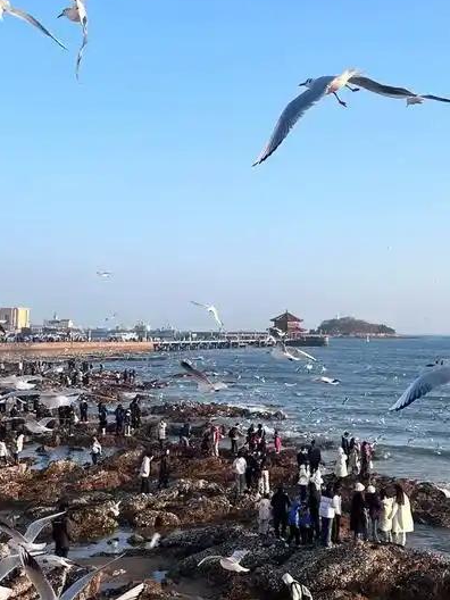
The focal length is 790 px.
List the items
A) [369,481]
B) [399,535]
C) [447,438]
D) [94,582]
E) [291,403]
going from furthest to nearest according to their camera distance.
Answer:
[291,403] > [447,438] > [369,481] > [399,535] > [94,582]

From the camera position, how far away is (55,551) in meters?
15.8

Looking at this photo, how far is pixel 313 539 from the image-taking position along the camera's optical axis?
1640 centimetres

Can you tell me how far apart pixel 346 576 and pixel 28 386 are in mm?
15916

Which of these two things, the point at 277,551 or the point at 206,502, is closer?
the point at 277,551

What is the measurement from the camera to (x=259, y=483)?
833 inches

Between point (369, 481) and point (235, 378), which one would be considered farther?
point (235, 378)

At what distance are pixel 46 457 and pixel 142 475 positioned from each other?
326 inches

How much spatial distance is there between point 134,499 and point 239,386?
5012cm

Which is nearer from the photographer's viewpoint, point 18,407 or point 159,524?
point 159,524

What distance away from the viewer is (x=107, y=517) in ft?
61.4

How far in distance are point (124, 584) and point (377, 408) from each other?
3909cm

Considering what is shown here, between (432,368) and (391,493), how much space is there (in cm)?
1091

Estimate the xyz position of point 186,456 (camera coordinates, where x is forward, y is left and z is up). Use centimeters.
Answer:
(2776, 125, -532)

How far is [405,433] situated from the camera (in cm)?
3917

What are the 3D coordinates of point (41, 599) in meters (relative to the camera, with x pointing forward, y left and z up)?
(8.10, 1.76, -2.90)

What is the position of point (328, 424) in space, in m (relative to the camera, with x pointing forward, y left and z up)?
(42.89, -5.65, -6.67)

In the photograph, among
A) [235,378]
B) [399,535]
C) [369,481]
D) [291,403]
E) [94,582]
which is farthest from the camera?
[235,378]

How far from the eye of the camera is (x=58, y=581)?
44.9ft

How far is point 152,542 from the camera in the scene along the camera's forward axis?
16.8 metres

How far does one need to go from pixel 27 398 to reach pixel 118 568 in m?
28.2

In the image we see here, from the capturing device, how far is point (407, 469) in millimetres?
29056

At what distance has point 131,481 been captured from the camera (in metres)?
23.7
